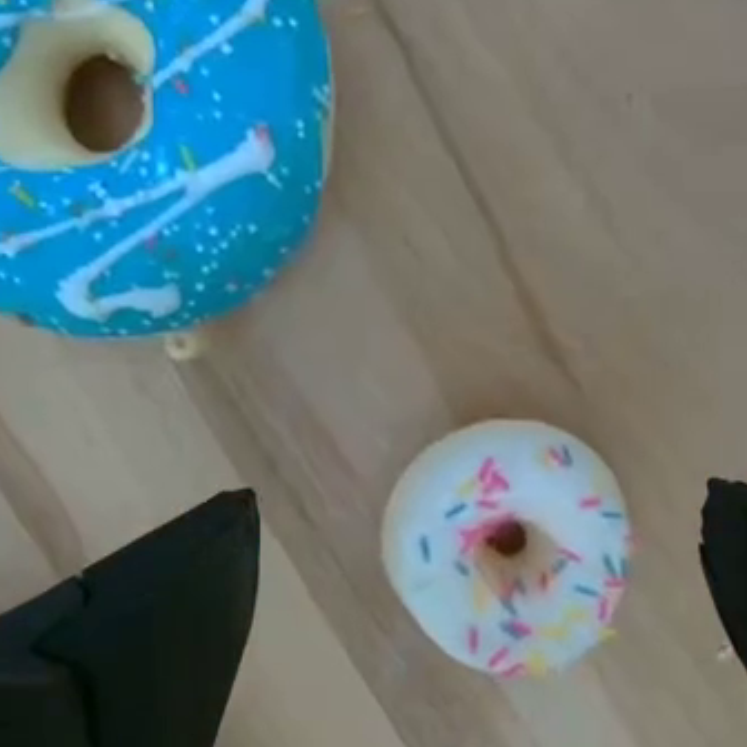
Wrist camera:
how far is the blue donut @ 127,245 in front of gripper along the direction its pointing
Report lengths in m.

0.021

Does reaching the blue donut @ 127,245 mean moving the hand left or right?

left

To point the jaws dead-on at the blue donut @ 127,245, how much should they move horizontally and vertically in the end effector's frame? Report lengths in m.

left by 0.056 and up by 0.035

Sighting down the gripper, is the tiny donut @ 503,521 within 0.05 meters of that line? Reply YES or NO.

YES

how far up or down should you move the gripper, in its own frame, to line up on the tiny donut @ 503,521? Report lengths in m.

down by 0.022

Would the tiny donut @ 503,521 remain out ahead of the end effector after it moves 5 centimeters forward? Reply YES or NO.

NO

